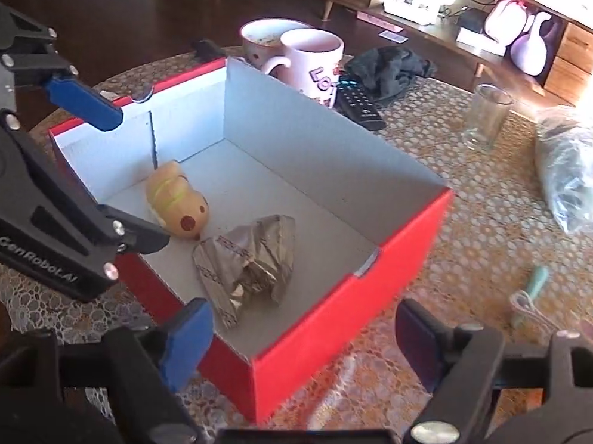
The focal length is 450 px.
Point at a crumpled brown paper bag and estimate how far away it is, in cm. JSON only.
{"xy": [250, 261], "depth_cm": 34.0}
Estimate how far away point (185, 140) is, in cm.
47.2
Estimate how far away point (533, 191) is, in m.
0.52
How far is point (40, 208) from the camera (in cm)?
13.0
